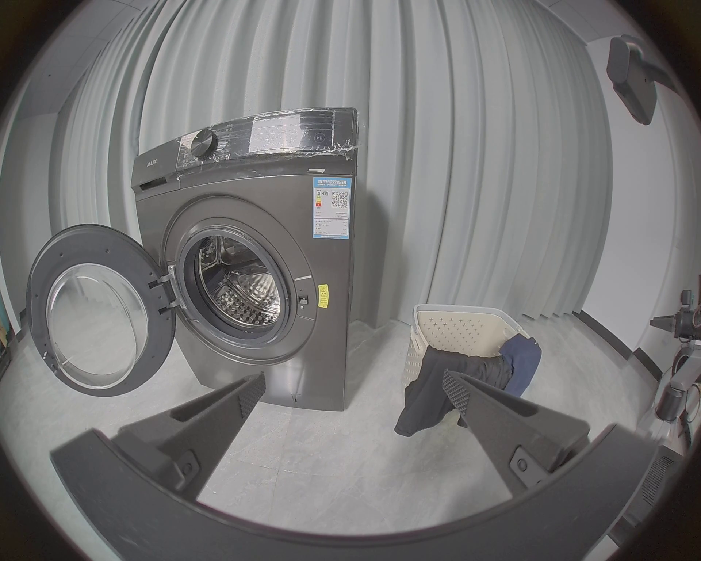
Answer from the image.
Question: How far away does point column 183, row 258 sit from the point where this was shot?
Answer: about 376mm

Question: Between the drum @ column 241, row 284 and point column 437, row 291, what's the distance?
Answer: about 999mm

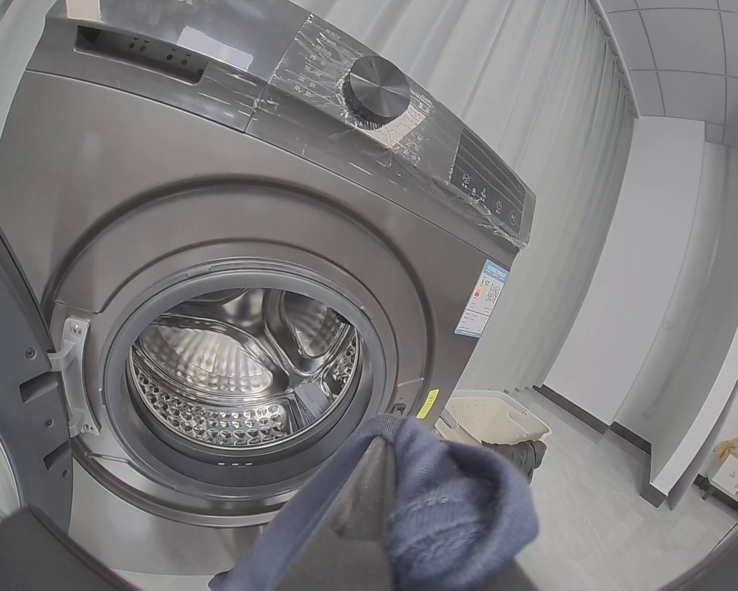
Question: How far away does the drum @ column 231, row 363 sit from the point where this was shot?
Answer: about 544mm

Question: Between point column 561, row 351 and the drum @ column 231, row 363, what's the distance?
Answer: about 2430mm

